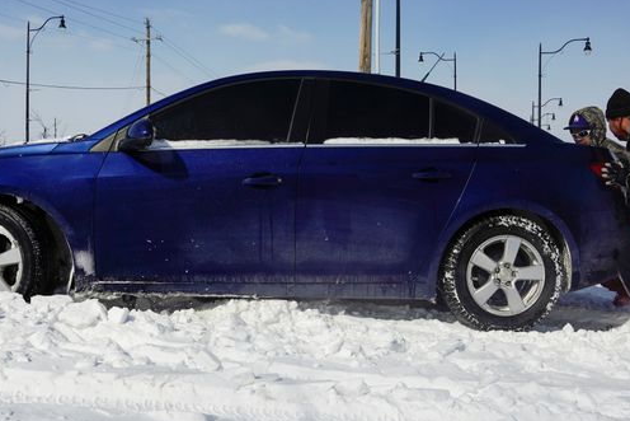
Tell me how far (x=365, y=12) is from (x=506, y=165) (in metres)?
8.82

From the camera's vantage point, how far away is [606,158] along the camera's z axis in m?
3.73

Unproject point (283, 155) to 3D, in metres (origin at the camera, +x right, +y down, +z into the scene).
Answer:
(-0.20, -0.35, 3.62)

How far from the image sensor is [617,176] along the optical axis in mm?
3679

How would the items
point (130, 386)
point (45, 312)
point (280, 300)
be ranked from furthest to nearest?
point (280, 300) > point (45, 312) > point (130, 386)

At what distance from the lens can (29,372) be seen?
8.30ft

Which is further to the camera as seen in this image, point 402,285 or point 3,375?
point 402,285

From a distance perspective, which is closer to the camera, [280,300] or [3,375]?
[3,375]

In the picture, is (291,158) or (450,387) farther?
(291,158)

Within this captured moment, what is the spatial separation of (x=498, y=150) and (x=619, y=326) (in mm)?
1489

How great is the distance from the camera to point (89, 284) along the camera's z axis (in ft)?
11.7

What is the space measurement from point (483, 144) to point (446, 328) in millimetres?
1201

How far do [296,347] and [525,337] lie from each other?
55.9 inches

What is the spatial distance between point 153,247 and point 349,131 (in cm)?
145

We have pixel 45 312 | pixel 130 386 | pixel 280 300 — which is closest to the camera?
pixel 130 386

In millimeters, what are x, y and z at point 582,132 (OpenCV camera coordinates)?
(2112, -615, 4609)

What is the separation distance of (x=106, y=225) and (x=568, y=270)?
9.53ft

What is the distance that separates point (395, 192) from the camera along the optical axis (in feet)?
11.8

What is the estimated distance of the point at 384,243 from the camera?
359 cm

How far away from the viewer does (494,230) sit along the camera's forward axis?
361 cm

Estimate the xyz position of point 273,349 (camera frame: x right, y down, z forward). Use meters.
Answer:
(-0.22, 0.74, 3.08)

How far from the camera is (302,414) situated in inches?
90.4

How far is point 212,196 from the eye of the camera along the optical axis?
355cm
